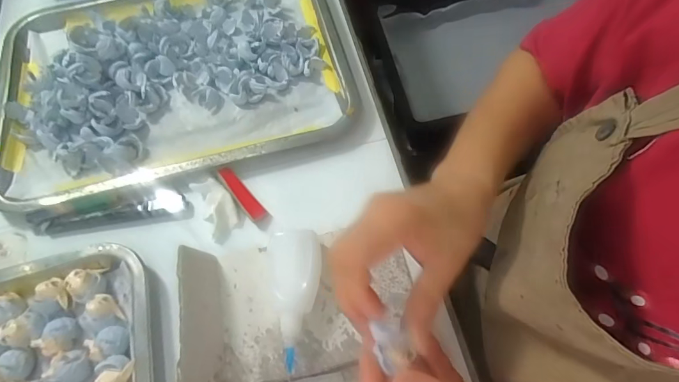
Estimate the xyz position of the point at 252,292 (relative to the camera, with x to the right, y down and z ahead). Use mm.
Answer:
(-71, 83, 342)

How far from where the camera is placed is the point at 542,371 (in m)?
0.249

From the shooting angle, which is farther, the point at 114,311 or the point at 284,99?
the point at 284,99

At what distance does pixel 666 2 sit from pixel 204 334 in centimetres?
35.4

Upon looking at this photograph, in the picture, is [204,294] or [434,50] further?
[434,50]

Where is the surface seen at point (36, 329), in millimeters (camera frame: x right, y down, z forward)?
(-231, 105, 327)

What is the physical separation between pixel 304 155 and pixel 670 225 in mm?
284

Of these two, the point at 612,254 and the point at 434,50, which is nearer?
the point at 612,254

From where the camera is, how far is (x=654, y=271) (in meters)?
0.211

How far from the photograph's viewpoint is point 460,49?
81.9cm

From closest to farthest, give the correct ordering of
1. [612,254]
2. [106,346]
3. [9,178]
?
[612,254] → [106,346] → [9,178]

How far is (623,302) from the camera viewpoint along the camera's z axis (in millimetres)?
222

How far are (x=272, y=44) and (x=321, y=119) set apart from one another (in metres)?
0.110

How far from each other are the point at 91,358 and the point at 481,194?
12.06 inches

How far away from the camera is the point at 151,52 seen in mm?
438

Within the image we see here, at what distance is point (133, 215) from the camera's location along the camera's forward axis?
1.262 ft

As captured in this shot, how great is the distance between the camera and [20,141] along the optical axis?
412mm

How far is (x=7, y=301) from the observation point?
33.3 centimetres

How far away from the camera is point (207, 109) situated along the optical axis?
1.389 ft

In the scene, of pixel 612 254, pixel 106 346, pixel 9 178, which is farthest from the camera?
pixel 9 178

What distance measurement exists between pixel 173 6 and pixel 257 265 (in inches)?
12.93

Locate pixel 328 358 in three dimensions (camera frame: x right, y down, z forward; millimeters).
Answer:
(-8, 128, 317)

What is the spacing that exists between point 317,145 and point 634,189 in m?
0.259
